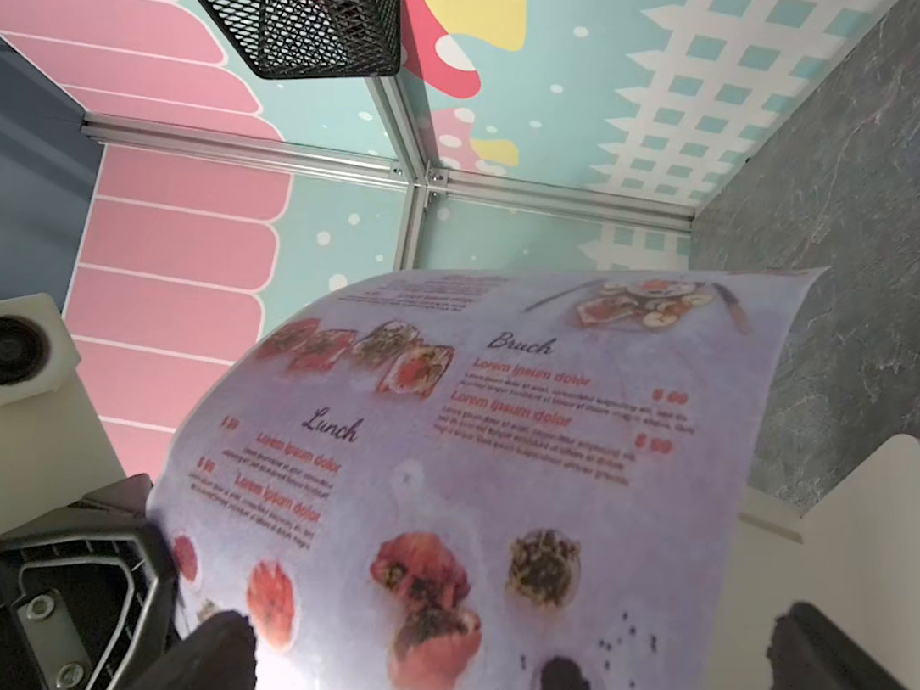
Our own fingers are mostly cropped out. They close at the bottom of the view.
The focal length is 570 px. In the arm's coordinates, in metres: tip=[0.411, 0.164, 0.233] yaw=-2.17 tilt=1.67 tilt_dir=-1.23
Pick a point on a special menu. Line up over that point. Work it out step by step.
Special menu: at (487, 505)
Spot straight below the gripper: (516, 654)
Gap right in the picture ≈ 0.021 m, after correcting for the viewing angle (in raw pixels, the point is left of the landing spot)
Gap up in the picture ≈ 0.002 m
Picture right, in the arm's axes = (cos(yaw), sin(yaw)) = (cos(-2.17), sin(-2.17)) = (-0.564, -0.826)
Picture up, in the arm's axes = (-sin(yaw), cos(yaw)) = (0.826, -0.564)
Move = gap right × picture right + gap up × picture up = 0.021 × (-0.564, -0.826) + 0.002 × (0.826, -0.564) = (-0.010, -0.018) m
Target = tip + move = (0.411, 0.164) + (-0.010, -0.018) = (0.401, 0.146) m
Length of the move = √((-0.010)² + (-0.018)²) = 0.021 m
Lined up to begin with (within 0.02 m)? 0.021 ≥ 0.02, so no
